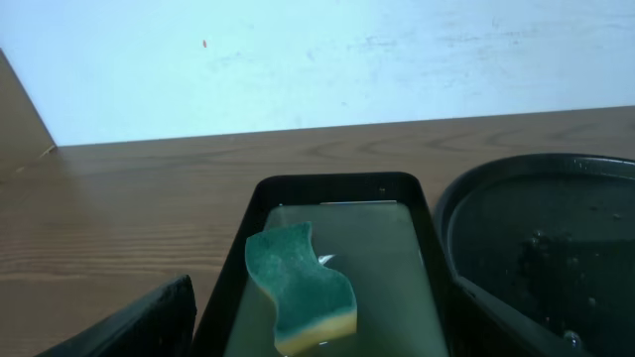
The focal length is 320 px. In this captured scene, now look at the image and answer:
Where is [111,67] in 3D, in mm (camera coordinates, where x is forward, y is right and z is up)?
(567, -371, 198)

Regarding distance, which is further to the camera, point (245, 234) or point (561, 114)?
point (561, 114)

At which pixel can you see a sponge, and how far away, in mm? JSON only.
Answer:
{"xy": [303, 289], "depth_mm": 259}

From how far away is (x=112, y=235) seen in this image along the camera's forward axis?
387 mm

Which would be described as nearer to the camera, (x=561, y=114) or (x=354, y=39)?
(x=354, y=39)

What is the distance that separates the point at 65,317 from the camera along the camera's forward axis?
0.289 metres

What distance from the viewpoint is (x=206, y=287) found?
0.307m

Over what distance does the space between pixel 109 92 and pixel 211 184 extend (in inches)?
12.31

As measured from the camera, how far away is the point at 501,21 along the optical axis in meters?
0.507

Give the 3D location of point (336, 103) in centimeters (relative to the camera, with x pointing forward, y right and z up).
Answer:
(58.0, 3.0, 13.6)

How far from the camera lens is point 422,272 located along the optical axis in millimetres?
299

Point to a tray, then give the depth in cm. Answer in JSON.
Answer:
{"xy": [546, 249], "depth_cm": 30.8}

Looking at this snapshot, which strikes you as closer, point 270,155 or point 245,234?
point 245,234

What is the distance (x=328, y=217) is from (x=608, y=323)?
0.257m

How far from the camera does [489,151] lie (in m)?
0.486

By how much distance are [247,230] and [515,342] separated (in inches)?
11.38

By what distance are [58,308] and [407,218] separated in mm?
359

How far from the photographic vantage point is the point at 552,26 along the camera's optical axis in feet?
1.687

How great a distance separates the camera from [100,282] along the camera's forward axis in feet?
1.061
